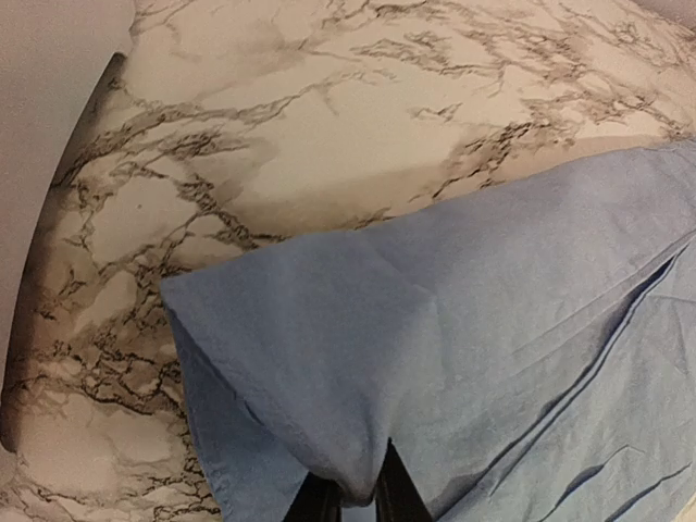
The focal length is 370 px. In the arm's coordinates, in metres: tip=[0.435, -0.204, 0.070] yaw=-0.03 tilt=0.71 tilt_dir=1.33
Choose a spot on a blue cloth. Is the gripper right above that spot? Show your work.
Blue cloth: pixel (504, 331)
Going straight down, the gripper lands at: (358, 459)
Error right in the image: about 0.078 m
Error up in the image: about 0.039 m
Image right, in the arm's axes = (cos(yaw), sin(yaw)) = (cos(-0.03), sin(-0.03)) = (1.000, -0.030)
Image up, in the arm's axes = (-sin(yaw), cos(yaw)) = (0.030, 1.000)
Move = error right * image right + error up * image up = 0.078 * (1.000, -0.030) + 0.039 * (0.030, 1.000) = (0.079, 0.037) m
Target = tip + move = (0.435, -0.204) + (0.079, 0.037) = (0.514, -0.167) m
Distance to move = sqrt(0.079^2 + 0.037^2) = 0.087 m
Lined up (within 0.02 m)? 0.087 >= 0.02, so no
